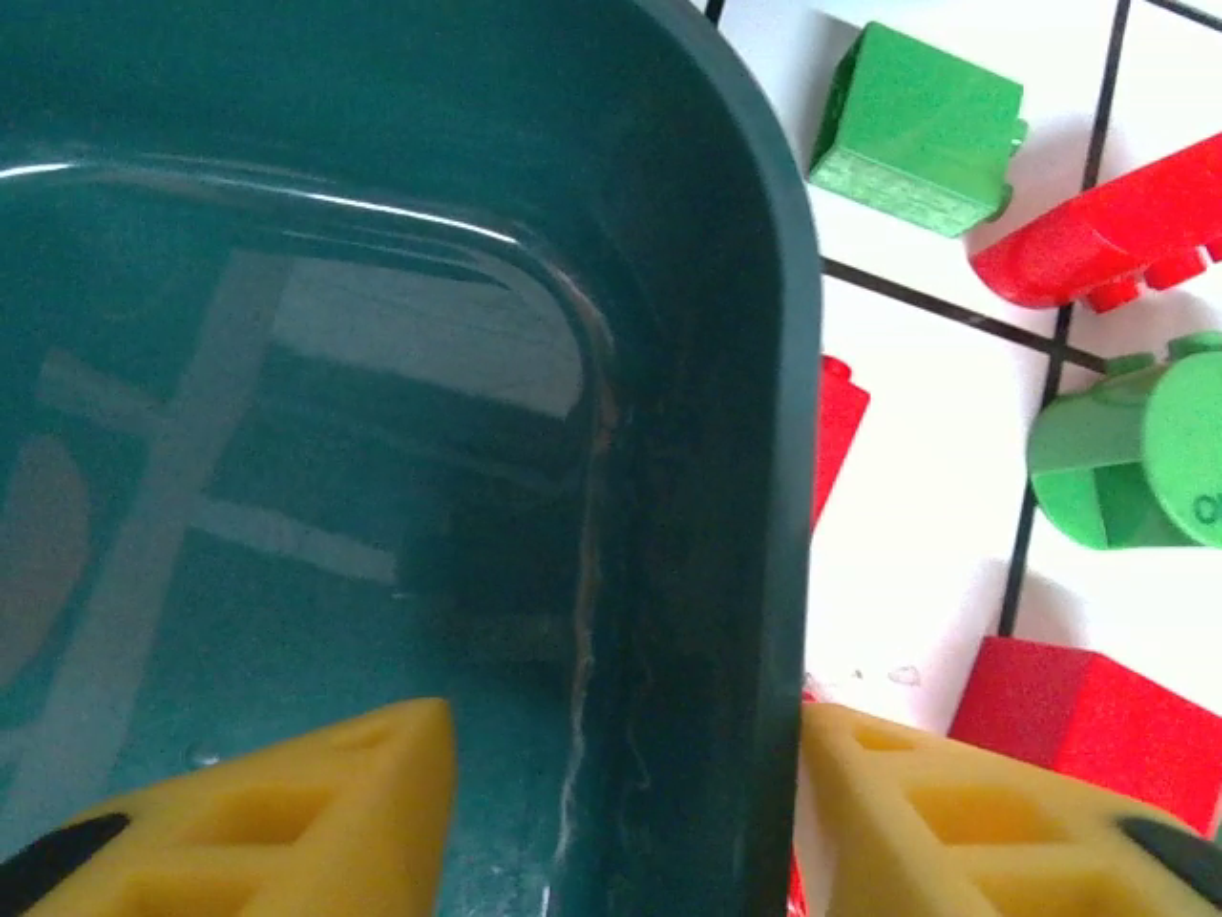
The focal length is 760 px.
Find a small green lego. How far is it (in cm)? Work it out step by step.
Pixel: (923, 132)
Edges: (829, 96), (1004, 168)
Span in the image = sqrt((1004 - 829)^2 + (168 - 96)^2) = 189 px
Physical span ≈ 4.0 cm
Depth = focal length * physical span / span in the image = 760 * 4.0 / 189 = 16.1 cm
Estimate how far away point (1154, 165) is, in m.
0.148
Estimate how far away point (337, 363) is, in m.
0.142
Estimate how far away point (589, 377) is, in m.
0.147
